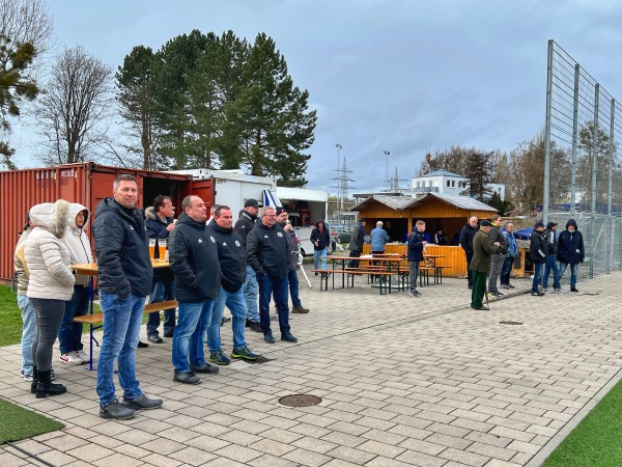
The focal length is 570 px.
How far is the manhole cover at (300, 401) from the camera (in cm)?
535.5
